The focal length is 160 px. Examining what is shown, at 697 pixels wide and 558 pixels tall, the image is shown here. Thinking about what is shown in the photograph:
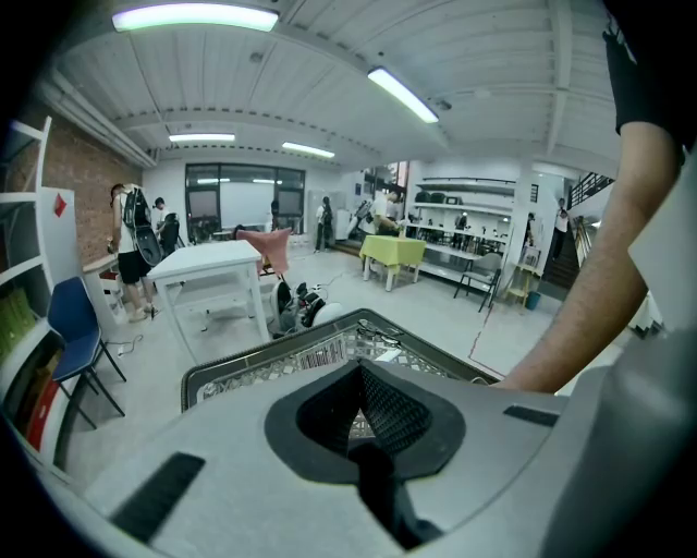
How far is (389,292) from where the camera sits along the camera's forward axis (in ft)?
7.715

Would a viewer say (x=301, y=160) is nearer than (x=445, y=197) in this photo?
No

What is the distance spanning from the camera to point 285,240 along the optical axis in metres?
1.880

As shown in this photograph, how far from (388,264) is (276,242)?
1438mm

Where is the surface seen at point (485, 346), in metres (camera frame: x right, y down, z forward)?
(1.286, 0.657, 1.297)

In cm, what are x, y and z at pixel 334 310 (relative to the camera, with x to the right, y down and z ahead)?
(-13.5, 21.7, 113.6)

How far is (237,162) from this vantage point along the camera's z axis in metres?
3.341

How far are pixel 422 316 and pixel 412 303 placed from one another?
0.302 m

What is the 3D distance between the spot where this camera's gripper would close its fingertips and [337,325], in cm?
44.0

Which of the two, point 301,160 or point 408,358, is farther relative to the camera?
point 301,160

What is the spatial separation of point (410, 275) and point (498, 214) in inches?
74.82

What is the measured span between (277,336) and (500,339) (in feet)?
7.345

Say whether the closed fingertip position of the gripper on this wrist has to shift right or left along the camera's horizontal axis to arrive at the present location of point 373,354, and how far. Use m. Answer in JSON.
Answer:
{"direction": "right", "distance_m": 0.044}

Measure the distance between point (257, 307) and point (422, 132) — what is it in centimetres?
371.7

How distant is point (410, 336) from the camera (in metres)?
0.486

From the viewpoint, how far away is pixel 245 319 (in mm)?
1494

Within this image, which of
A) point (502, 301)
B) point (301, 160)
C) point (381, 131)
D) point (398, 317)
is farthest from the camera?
point (301, 160)

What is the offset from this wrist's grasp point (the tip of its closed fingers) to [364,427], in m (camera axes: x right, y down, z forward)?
(0.011, 0.224, 0.134)

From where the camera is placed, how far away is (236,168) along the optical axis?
133.50 inches

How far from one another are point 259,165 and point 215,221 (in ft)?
6.592

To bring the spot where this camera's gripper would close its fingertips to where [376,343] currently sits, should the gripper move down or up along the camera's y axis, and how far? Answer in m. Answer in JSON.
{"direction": "down", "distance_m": 0.139}

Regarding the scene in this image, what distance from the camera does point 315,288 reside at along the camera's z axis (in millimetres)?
2186

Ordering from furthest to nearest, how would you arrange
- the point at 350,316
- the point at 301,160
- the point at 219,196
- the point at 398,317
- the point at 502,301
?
1. the point at 301,160
2. the point at 219,196
3. the point at 502,301
4. the point at 398,317
5. the point at 350,316

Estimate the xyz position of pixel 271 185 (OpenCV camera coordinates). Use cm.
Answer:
(-241.0, -274.0, 413.4)

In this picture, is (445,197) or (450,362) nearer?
(450,362)

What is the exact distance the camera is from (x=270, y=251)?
5.794 ft

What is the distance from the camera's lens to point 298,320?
46.54 inches
